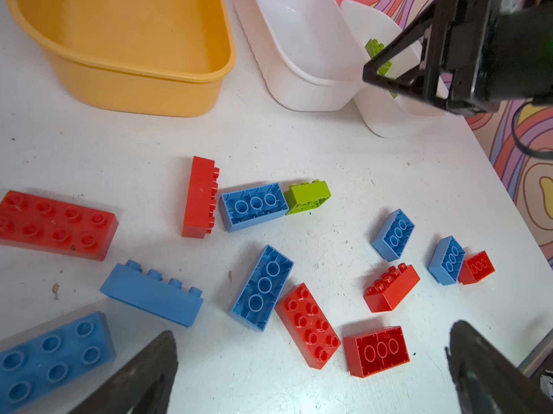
A speaker who always confuses left and right asks for 'the left one' of the blue lego at (141, 290) and the blue brick at (10, 378) in this picture. Which do they actually want, the blue brick at (10, 378) or the blue lego at (141, 290)?
Answer:
the blue lego
Seen by the camera, which item is not farther left, the blue lego at (141, 290) or the red lego at (32, 222)?
Answer:
the blue lego
Left or right: which direction should I push the red lego at (32, 222) to close its gap with the photo's centre line?
Answer:
right
When handing tools across in bottom-to-top image order, which of the blue lego at (141, 290) or the blue brick at (10, 378) passes over last?
Answer:
the blue lego
Viewed in portrait after a clockwise quarter-turn, does the blue brick at (10, 378) lie toward the bottom or top?
Answer:
top
